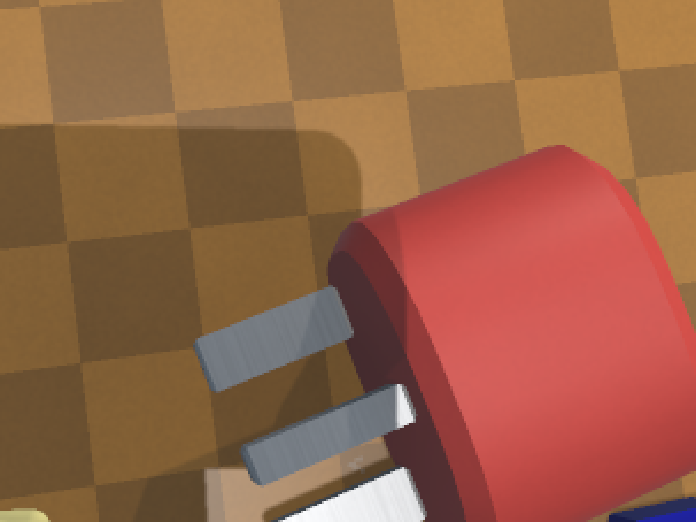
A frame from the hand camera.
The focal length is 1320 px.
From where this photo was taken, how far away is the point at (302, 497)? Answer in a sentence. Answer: That's 16.0 cm.
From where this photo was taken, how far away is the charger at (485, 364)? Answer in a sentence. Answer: That's 12.2 cm.
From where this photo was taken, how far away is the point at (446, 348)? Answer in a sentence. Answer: That's 12.2 cm.
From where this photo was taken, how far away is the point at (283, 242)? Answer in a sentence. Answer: That's 16.3 cm.
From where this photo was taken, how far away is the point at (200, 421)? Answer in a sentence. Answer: That's 15.9 cm.
